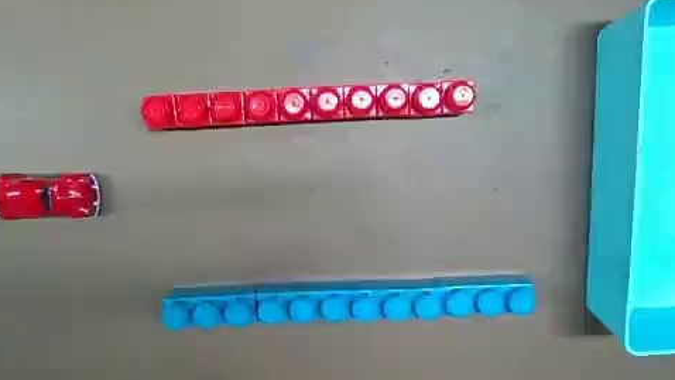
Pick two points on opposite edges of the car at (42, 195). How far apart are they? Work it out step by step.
Real span ≈ 4.3 cm
Endpoints: (42, 174), (43, 218)
Span in the image = √((43 − 42)² + (218 − 174)²) = 44 px
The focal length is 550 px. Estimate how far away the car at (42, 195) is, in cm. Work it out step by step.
Depth = focal length × real span / span in the image = 550 × 4.3 / 44 = 53.8 cm
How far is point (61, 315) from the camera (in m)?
0.593
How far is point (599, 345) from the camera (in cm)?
61.1
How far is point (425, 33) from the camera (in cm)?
54.3
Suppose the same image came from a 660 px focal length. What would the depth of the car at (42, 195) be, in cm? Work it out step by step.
Depth = focal length × real span / span in the image = 660 × 4.3 / 44 = 64.5 cm
